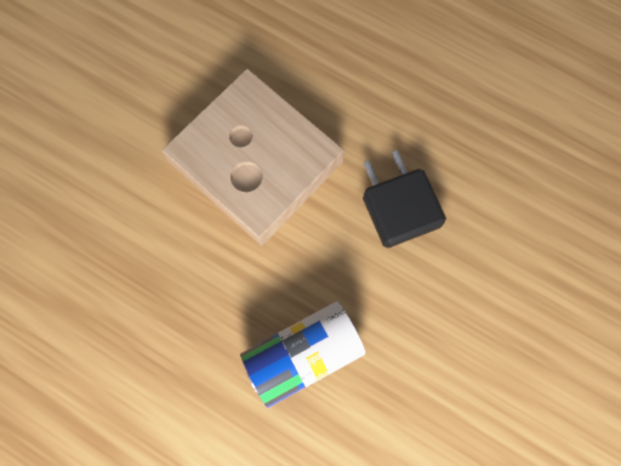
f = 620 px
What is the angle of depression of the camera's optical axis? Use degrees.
75

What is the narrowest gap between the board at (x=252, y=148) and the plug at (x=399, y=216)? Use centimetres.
1.3

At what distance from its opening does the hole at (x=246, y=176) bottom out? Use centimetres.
0.5

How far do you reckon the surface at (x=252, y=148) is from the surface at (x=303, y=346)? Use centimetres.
12.2

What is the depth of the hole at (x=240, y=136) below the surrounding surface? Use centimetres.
0.5

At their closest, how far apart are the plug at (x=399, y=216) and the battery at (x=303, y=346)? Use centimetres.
4.6

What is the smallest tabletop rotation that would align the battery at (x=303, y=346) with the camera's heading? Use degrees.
61

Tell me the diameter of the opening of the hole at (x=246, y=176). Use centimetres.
1.9

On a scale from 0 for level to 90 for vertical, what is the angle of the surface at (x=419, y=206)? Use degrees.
0

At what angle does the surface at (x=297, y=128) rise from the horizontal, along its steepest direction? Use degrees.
0

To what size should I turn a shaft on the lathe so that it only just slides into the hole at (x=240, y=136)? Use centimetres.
1.4

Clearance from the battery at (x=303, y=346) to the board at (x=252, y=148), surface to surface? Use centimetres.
5.2

